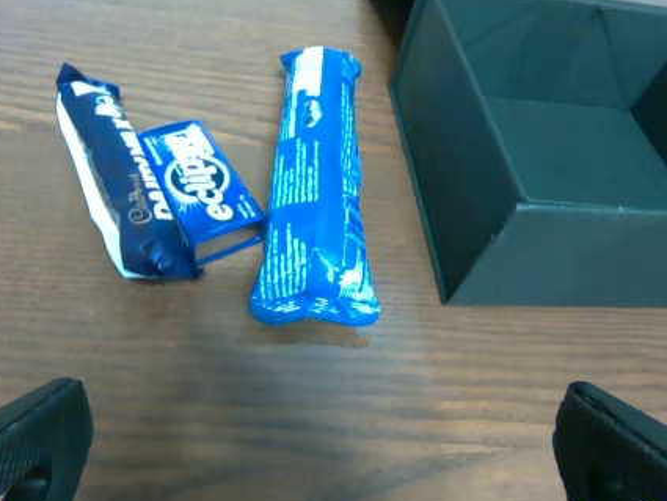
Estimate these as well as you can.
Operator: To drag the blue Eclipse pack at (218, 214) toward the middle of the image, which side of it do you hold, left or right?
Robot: right
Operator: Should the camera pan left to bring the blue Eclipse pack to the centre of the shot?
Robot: yes
